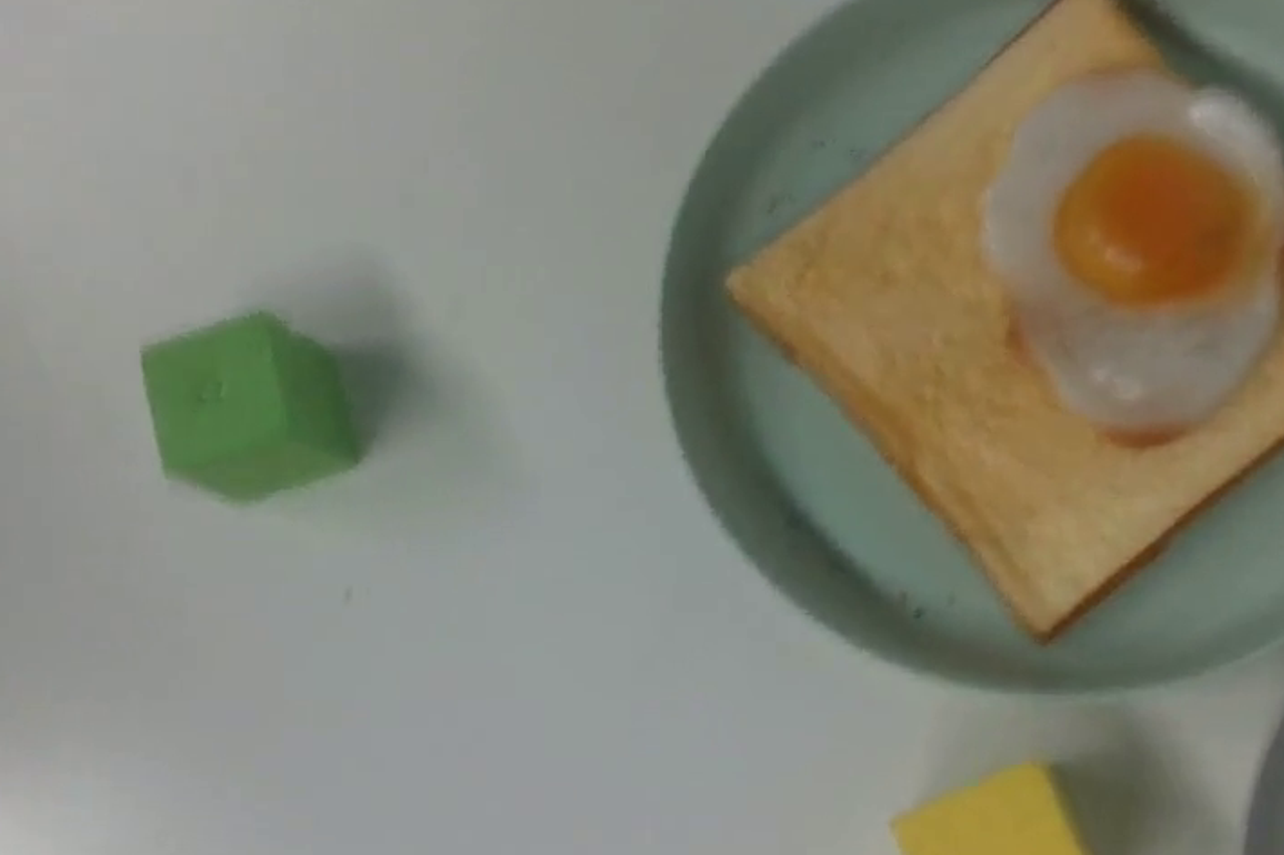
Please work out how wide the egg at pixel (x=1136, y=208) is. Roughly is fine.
Roughly 0.07 m
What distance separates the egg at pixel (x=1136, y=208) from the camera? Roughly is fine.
Roughly 0.36 m
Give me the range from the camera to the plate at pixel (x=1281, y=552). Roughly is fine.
Roughly 0.37 m
